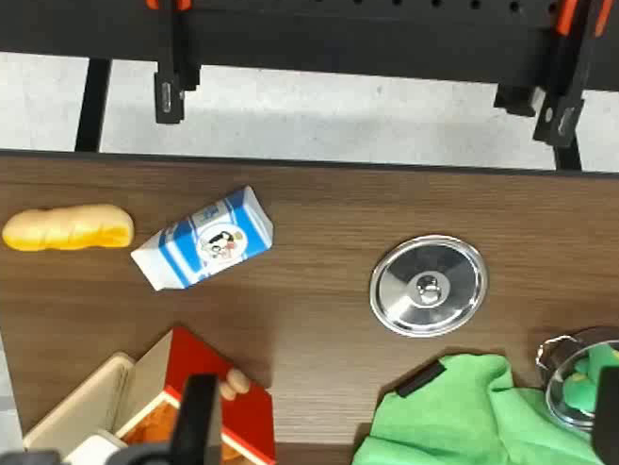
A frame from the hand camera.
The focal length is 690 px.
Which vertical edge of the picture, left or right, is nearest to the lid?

Right

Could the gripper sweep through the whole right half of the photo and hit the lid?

Yes

